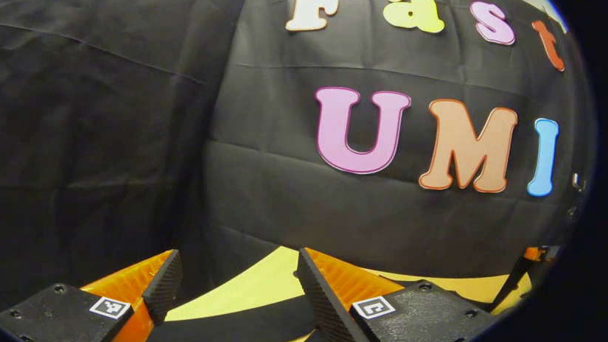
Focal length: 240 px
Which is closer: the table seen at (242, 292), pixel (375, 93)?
table seen at (242, 292)

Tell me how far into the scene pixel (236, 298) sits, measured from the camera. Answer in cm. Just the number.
43.5

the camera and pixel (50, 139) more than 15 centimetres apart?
Yes.

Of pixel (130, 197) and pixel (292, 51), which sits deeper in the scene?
pixel (292, 51)

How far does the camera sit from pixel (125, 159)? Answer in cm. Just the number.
48.0

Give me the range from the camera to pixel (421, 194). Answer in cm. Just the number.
66.1

